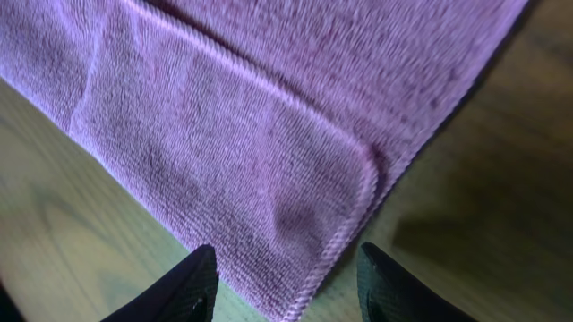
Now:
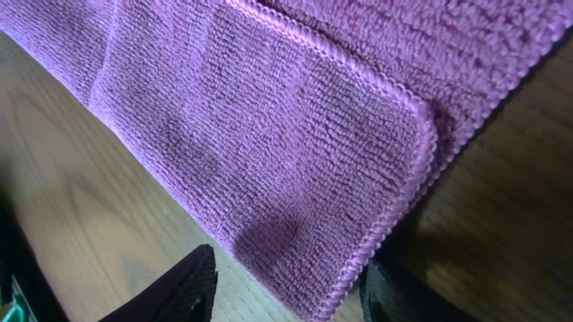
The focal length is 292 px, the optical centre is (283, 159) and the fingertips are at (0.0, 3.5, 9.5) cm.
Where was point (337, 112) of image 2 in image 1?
[300, 150]
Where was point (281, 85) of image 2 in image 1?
[253, 123]
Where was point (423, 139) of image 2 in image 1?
[367, 174]
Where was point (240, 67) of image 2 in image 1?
[217, 106]
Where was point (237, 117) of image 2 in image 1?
[215, 148]
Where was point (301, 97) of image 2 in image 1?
[270, 137]
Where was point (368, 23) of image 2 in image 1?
[323, 81]
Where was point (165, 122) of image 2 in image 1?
[147, 152]
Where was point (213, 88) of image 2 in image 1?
[193, 122]
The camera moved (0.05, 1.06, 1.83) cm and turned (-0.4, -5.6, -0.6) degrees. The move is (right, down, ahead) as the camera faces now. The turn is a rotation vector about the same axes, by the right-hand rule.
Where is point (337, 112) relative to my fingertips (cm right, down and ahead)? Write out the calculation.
In image 1: (300, 150)
Lens distortion: small
Corrected for the turn = (300, 150) rotated by (0.4, 5.6, 0.6) degrees = (329, 148)
Parallax in y = 148 - 112 = 36 px
Pixels from centre = 148 - 159 = -11 px
Depth = (focal length × move down - pixels from centre × move ahead) / parallax = (292 × 1.06 - (-11) × 1.83) / 36 = (309.52 - (-20.13)) / 36 = 329.65 / 36 = 9.2 cm
Right of the camera = (x - centre x) × depth / focal length = (337 - 283) × 9.2 / 292 = 1.7 cm
Down from the camera = (y - centre y) × depth / focal length = (112 - 159) × 9.2 / 292 = -1.5 cm
Offset = (right, down, depth) - fingertips = (1.7, -1.5, 9.2) - (0.0, 3.5, 9.5) = (1.7, -5.0, -0.3) cm
If I closed now, would that point be between the fingertips? no
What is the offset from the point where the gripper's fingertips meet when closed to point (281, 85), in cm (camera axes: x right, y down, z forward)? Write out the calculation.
In image 1: (253, 123)
Lens distortion: small
Corrected for the turn = (253, 123) rotated by (0.4, 5.6, 0.6) degrees = (282, 121)
Parallax in y = 121 - 85 = 36 px
Pixels from centre = 121 - 159 = -38 px
Depth = (focal length × move down - pixels from centre × move ahead) / parallax = (292 × 1.06 - (-38) × 1.83) / 36 = (309.52 - (-69.54)) / 36 = 379.06 / 36 = 10.5 cm
Right of the camera = (x - centre x) × depth / focal length = (281 - 283) × 10.5 / 292 = -0.1 cm
Down from the camera = (y - centre y) × depth / focal length = (85 - 159) × 10.5 / 292 = -2.7 cm
Offset = (right, down, depth) - fingertips = (-0.1, -2.7, 10.5) - (0.0, 3.5, 9.5) = (-0.1, -6.2, 1.0) cm
If I closed now, would that point be between the fingertips? no
